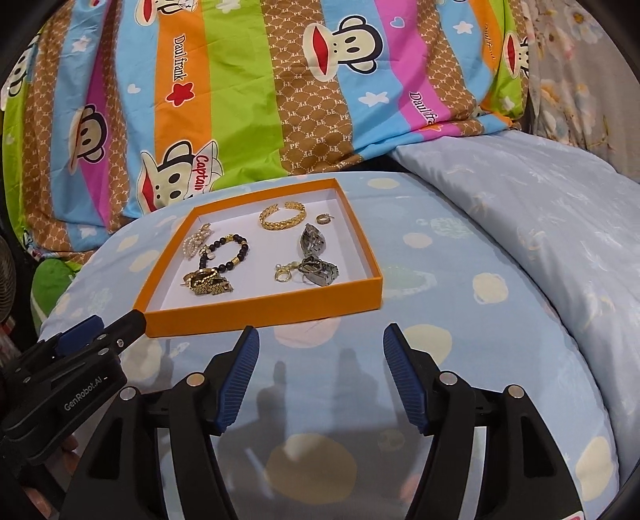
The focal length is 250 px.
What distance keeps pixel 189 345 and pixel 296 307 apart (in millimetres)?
95

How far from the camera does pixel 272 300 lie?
0.541 ft

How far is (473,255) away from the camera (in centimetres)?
21.2

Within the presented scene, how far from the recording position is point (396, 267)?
0.214 metres

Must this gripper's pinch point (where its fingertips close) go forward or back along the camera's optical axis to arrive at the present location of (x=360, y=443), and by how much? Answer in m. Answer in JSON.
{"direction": "back", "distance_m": 0.020}

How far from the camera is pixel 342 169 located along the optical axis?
0.435 meters

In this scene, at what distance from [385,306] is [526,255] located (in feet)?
0.483

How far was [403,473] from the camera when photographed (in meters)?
0.091

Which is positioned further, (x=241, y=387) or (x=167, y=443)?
(x=167, y=443)

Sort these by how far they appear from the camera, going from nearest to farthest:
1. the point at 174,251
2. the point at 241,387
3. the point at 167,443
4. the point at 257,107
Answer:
the point at 241,387
the point at 167,443
the point at 174,251
the point at 257,107

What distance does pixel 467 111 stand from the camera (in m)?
0.449

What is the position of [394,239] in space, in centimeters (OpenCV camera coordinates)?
(7.5, -3.1, 24.7)

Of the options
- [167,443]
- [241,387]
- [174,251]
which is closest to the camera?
[241,387]

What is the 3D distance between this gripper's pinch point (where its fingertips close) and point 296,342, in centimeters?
4.5

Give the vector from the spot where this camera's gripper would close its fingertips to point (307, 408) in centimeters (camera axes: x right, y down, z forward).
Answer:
(-1.0, 4.5, 0.0)

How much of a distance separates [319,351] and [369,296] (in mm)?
52

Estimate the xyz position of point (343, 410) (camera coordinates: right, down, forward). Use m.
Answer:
(0.013, 0.081, 0.126)

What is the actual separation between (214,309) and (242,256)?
0.095 m

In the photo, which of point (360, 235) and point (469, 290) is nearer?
point (469, 290)

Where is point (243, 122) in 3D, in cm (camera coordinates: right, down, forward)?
(-15.9, -29.7, 42.2)

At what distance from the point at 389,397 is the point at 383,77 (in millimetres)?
604

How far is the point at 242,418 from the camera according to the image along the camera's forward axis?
0.126 meters

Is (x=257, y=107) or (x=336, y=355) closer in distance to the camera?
(x=336, y=355)

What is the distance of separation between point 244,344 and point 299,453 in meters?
0.073

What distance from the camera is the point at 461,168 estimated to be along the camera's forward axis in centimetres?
30.0

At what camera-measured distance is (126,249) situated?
322 millimetres

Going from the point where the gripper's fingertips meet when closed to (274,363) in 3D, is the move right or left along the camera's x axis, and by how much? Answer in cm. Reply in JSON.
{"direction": "left", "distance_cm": 3.3}
